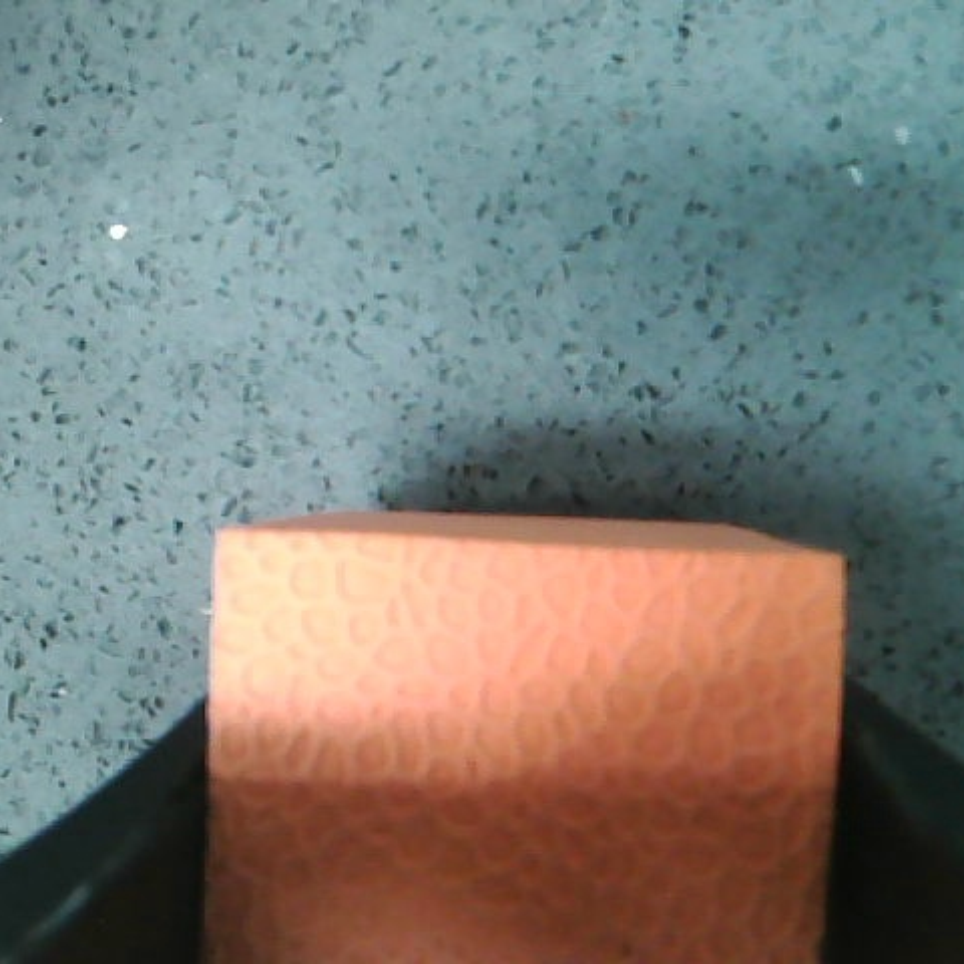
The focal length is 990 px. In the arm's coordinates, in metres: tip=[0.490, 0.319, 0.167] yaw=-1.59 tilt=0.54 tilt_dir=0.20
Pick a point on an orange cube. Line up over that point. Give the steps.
Orange cube: at (513, 738)
Going straight down, the gripper lands at: (529, 730)
Error right in the picture ~ 0.001 m
Error up in the picture ~ 0.002 m
Picture right, in the arm's axes = (cos(yaw), sin(yaw)) = (cos(-1.59), sin(-1.59)) = (-0.019, -1.000)
Picture up, in the arm's axes = (-sin(yaw), cos(yaw)) = (1.000, -0.019)
Move = error right * picture right + error up * picture up = 0.001 * (-0.019, -1.000) + 0.002 * (1.000, -0.019) = (0.002, -0.001) m
Goal = tip + move = (0.490, 0.319) + (0.002, -0.001) = (0.492, 0.318) m
Length of the move = sqrt(0.002**2 + (-0.001)**2) = 0.002 m
Already lined up (within 0.02 m)? 0.002 < 0.02, so yes
